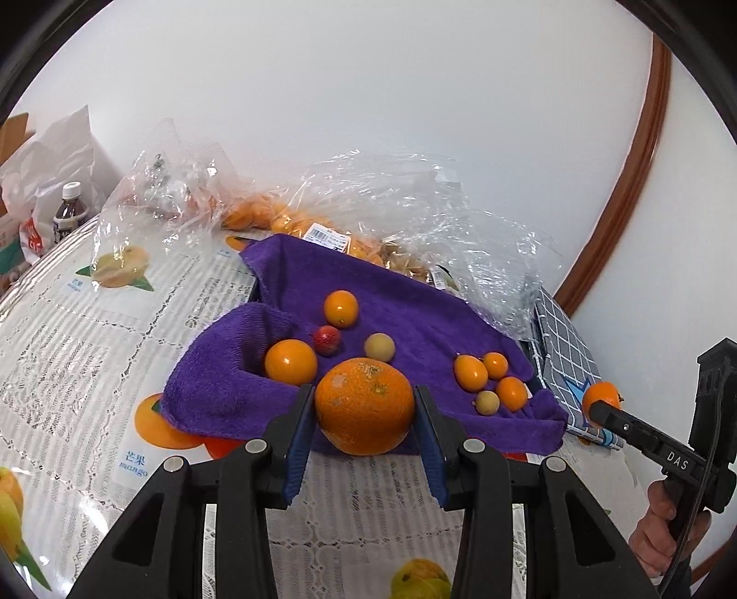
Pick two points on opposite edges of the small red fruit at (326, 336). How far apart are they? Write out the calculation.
True span ≈ 2.4 cm
Opposite edges: (326, 325), (326, 356)
Apparent span = 356 - 325 = 31 px
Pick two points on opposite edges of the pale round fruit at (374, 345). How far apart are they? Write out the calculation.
True span ≈ 2.7 cm
Opposite edges: (364, 342), (394, 351)
Apparent span = √((394 - 364)² + (351 - 342)²) = 31 px
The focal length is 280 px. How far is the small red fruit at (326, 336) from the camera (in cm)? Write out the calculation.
Distance = focal length · true span / apparent span = 280 · 2.4 / 31 = 21.7 cm
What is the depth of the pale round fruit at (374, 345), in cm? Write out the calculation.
Distance = focal length · true span / apparent span = 280 · 2.7 / 31 = 24.4 cm
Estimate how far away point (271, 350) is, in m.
0.176
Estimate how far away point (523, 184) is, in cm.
47.3
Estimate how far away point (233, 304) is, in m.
0.231
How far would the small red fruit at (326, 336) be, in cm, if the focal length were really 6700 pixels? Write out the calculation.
Distance = focal length · true span / apparent span = 6700 · 2.4 / 31 = 518.7 cm
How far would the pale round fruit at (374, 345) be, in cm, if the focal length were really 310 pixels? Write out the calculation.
Distance = focal length · true span / apparent span = 310 · 2.7 / 31 = 27.0 cm
